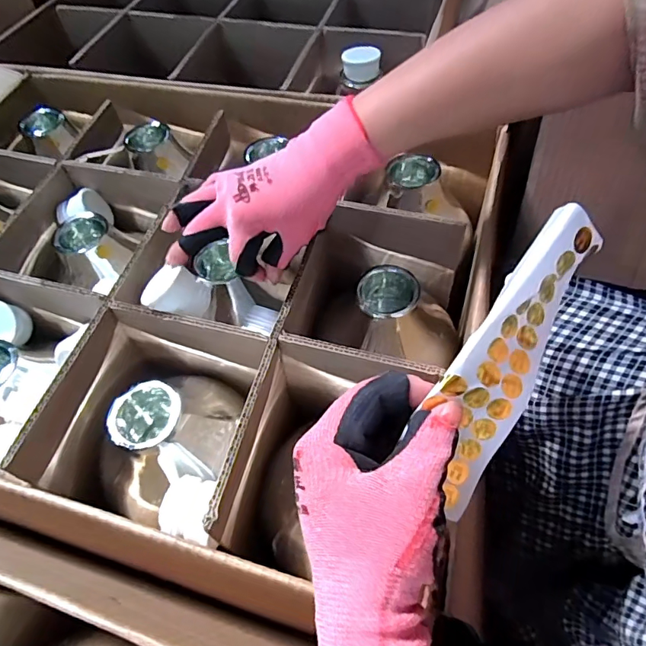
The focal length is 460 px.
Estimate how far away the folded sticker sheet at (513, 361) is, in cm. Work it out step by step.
Opposite edges: (601, 239), (443, 509)
Real size ≈ 15.5 cm
Size in pixels = √((601 - 443)² + (509 - 239)²) = 313 px
Depth = focal length × real size / size in pixels = 460 × 15.5 / 313 = 22.8 cm
